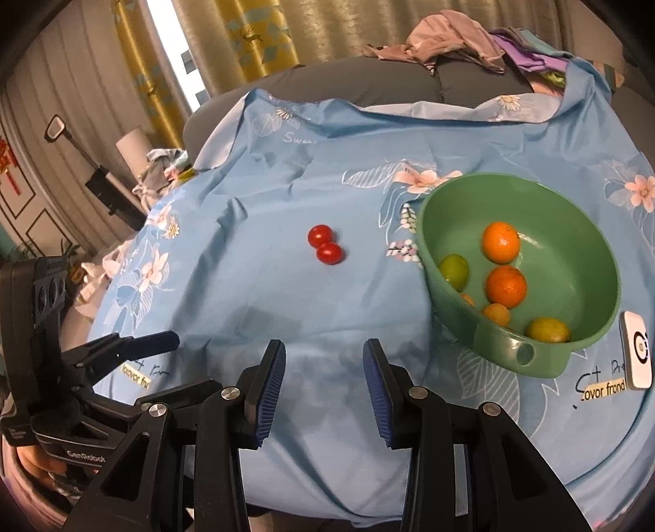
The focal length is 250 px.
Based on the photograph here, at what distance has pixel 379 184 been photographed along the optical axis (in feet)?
1.13

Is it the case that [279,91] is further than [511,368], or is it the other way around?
[279,91]

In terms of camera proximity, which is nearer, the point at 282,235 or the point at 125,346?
the point at 125,346

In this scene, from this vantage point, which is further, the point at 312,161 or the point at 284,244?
the point at 312,161

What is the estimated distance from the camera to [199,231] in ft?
1.28

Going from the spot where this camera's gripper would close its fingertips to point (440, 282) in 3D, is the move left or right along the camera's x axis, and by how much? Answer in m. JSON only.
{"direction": "right", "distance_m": 0.073}

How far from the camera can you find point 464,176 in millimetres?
218

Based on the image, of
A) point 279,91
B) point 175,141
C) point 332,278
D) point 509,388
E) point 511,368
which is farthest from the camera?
point 175,141

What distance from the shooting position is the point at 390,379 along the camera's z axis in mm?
88

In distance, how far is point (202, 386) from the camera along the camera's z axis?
0.12 m

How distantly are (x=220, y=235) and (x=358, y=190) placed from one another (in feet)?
0.72

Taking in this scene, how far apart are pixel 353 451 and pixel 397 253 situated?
18.2cm

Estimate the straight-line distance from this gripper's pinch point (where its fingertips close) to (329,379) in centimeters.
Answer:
7.9

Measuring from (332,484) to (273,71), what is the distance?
47.57 inches

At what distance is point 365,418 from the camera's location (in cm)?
17.3

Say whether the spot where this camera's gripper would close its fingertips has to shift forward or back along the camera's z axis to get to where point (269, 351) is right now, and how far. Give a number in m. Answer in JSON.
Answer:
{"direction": "back", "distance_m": 0.025}

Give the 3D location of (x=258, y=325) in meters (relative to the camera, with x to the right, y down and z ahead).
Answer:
(-0.072, 0.048, 0.260)

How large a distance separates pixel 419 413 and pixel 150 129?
1.52 m

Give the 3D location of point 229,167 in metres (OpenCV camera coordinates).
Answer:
(-0.241, -0.281, 0.549)

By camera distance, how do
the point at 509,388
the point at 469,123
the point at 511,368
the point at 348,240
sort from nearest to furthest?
the point at 511,368 → the point at 509,388 → the point at 348,240 → the point at 469,123

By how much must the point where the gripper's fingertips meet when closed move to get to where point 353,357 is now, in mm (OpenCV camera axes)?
(20, 24, 66)

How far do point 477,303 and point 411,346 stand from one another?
8.9 centimetres

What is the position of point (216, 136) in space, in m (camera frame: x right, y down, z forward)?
(-0.310, -0.408, 0.579)

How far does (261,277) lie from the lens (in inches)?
12.08

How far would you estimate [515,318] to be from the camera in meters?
0.18

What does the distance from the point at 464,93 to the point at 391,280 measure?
56.5cm

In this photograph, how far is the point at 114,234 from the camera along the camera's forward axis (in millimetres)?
1453
